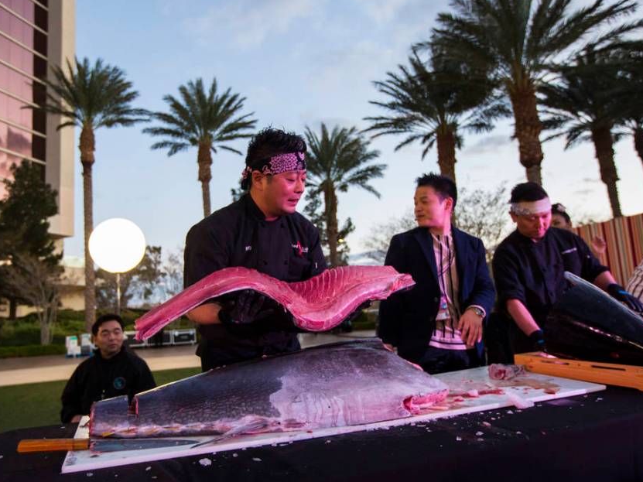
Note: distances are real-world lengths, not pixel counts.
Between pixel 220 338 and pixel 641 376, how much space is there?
1.86 metres

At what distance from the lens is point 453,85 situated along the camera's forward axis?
17368 mm

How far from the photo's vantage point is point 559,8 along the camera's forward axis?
1455cm

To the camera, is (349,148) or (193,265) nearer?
(193,265)

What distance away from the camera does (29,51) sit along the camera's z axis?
5125 cm

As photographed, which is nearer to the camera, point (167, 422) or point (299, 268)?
point (167, 422)

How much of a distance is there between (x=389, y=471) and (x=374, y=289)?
88 cm

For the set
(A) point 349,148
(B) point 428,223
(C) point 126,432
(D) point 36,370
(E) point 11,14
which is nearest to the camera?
(C) point 126,432

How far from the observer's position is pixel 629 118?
21.2m

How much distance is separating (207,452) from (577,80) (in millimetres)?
22519

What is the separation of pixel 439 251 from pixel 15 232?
38.8 metres

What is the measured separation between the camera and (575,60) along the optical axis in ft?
52.7

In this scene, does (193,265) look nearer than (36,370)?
Yes

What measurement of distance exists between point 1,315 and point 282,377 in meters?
50.2

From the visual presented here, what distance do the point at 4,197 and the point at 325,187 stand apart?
25.8 meters

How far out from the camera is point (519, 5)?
573 inches

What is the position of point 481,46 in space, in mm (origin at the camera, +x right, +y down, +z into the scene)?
(5051, -6151, 15581)

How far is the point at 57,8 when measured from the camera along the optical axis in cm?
5192

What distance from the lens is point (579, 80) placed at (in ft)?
66.0

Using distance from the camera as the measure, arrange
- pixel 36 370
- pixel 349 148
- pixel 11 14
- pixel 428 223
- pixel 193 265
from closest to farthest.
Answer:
pixel 193 265 < pixel 428 223 < pixel 36 370 < pixel 349 148 < pixel 11 14

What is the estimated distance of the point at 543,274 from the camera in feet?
11.6

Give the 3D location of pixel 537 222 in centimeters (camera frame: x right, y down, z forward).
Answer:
(151, -13, 345)

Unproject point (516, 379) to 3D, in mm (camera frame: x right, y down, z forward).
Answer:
(987, 701, 2486)
